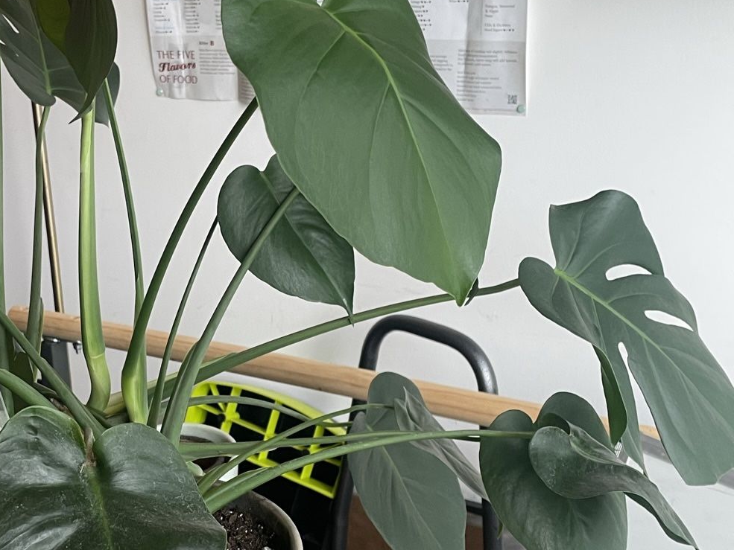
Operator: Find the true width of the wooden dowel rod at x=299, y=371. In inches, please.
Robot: 1.2 inches, roughly.
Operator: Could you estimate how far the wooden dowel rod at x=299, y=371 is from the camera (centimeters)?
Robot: About 168.1 centimeters from the camera.
